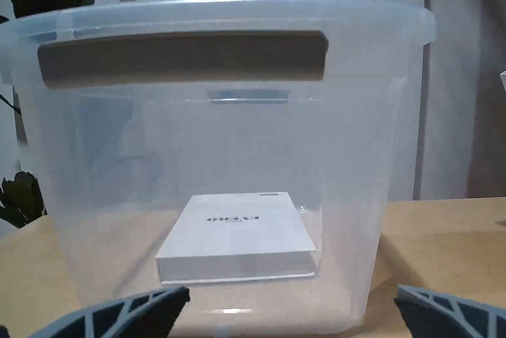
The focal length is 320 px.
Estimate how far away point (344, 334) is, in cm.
25.1
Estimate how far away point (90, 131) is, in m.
0.19
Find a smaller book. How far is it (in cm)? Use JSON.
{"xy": [246, 236], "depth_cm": 21.6}
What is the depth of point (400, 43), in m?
0.17
